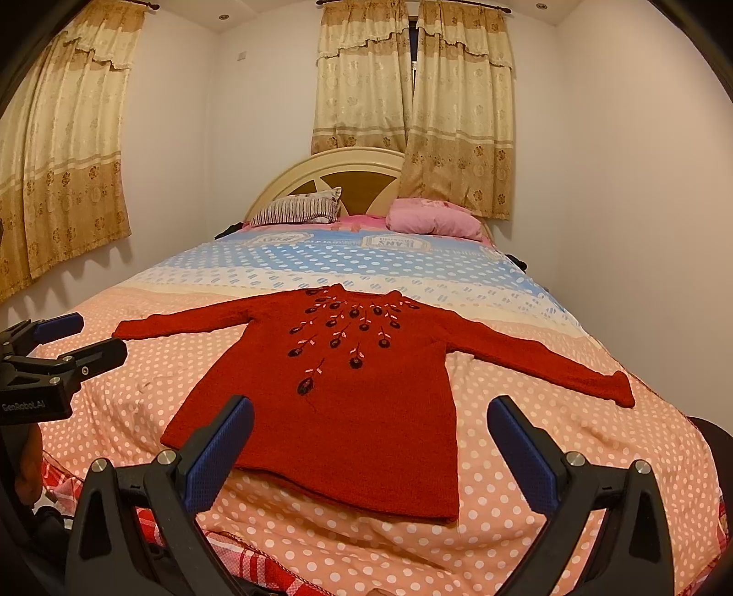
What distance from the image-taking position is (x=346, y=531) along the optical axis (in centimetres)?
22.8

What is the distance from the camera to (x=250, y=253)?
1111mm

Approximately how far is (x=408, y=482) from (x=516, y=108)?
7.917 ft

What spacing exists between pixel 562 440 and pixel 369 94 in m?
2.29

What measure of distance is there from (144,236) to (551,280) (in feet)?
10.70

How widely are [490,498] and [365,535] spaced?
135mm

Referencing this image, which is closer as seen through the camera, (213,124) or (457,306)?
(457,306)

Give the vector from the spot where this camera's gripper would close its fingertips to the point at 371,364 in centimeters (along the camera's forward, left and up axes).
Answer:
(29.6, -0.3, -3.7)

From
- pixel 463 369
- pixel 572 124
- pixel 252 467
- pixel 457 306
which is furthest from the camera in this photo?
pixel 572 124

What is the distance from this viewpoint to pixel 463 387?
380 millimetres

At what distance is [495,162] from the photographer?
5.590 ft

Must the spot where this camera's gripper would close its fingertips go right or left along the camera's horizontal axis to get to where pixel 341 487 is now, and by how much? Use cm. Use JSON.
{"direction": "left", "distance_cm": 2.8}

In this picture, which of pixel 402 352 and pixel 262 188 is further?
pixel 262 188

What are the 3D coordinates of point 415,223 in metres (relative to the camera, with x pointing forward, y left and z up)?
(1.520, -0.263, 0.520)

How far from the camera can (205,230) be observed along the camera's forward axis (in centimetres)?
229.7

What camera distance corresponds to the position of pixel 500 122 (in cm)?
155.8

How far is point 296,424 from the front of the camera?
0.31 m

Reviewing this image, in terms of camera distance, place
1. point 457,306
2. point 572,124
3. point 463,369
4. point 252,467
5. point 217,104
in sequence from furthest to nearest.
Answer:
point 217,104 → point 572,124 → point 457,306 → point 463,369 → point 252,467

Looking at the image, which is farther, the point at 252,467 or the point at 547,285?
the point at 547,285

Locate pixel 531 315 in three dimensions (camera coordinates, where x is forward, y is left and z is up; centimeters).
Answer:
(63.9, -41.7, 0.2)

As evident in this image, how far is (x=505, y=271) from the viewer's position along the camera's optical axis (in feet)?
3.20

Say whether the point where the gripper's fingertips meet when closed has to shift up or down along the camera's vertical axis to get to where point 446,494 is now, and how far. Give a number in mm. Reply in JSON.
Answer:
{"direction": "down", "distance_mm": 142}

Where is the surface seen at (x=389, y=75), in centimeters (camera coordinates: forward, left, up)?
(153.7, -15.4, 179.3)

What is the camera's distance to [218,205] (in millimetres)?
2183

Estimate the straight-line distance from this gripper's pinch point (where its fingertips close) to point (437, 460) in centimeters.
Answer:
20.1

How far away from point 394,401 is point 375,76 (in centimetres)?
225.8

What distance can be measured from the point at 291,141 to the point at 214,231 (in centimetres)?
109.8
